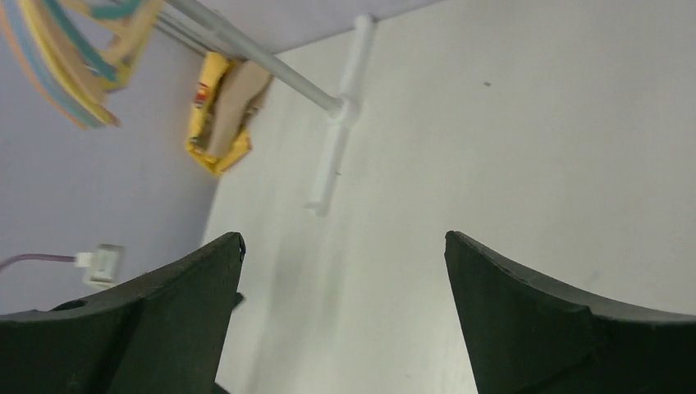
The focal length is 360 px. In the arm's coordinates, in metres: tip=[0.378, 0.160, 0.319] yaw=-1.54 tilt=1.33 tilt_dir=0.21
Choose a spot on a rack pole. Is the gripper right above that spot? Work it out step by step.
Rack pole: at (288, 73)
Going straight down, the gripper lands at: (521, 299)
Error right in the image: about -0.224 m
Error up in the image: about 0.319 m
Image right, in the arm's axes = (cos(yaw), sin(yaw)) = (cos(-1.54), sin(-1.54)) = (0.031, -1.000)
Image up, in the arm's axes = (-sin(yaw), cos(yaw)) = (1.000, 0.031)
Move = error right * image right + error up * image up = -0.224 * (0.031, -1.000) + 0.319 * (1.000, 0.031) = (0.312, 0.234) m
Target = tip + move = (0.378, 0.160) + (0.312, 0.234) = (0.690, 0.394) m
Distance to move = sqrt(0.312^2 + 0.234^2) = 0.390 m
Lined up (within 0.02 m)? 0.390 >= 0.02, so no
